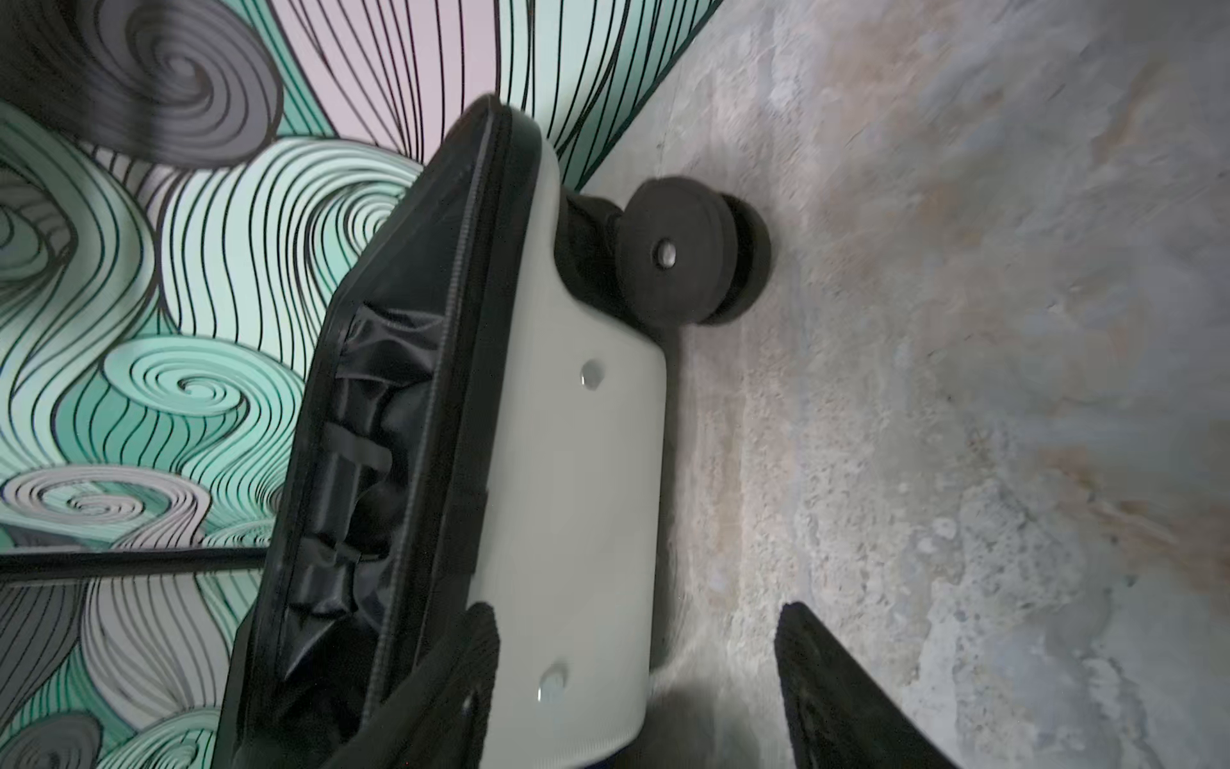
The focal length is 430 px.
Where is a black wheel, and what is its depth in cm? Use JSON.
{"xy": [676, 254], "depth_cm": 18.6}
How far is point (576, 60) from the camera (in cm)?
29.8
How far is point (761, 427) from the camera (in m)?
0.183
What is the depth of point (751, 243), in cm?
19.9
